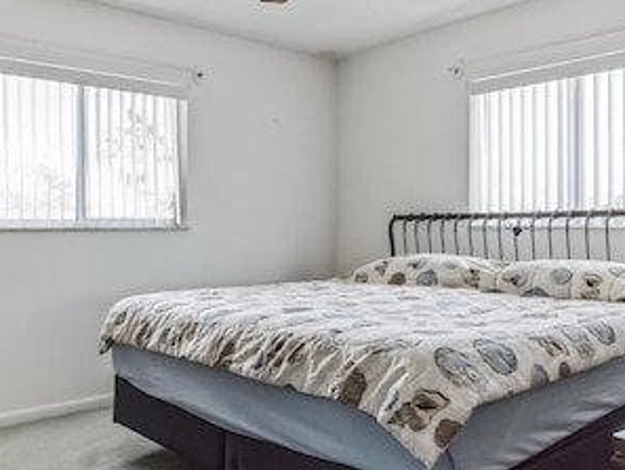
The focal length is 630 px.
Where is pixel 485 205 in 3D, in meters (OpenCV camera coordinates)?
(1.07, -0.19, 3.92)

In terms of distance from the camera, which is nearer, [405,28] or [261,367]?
[261,367]

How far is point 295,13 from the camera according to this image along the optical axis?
381 cm

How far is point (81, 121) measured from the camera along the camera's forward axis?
3.62 m

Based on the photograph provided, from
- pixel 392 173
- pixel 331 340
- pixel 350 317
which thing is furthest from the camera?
pixel 392 173

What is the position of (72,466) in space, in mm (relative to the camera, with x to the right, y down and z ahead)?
(-1056, 1013, 2765)

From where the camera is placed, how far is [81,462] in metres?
2.81

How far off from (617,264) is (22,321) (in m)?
3.05

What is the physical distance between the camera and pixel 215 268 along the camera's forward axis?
419cm

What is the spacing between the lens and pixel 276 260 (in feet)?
14.9

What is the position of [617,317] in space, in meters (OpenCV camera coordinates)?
(1.11, 0.30, 2.32)

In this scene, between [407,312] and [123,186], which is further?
[123,186]

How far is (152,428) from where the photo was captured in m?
2.70

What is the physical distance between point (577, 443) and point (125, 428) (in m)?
2.17

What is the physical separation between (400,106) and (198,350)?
2.72 metres

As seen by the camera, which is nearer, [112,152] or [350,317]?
[350,317]

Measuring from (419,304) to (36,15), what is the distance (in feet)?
8.49

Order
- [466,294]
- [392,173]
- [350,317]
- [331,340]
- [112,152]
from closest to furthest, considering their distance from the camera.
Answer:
[331,340] < [350,317] < [466,294] < [112,152] < [392,173]

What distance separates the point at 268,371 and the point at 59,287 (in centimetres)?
202

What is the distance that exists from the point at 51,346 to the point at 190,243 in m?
1.04

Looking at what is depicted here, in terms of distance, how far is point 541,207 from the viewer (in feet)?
12.0

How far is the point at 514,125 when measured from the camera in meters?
3.77

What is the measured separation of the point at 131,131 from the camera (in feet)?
12.6
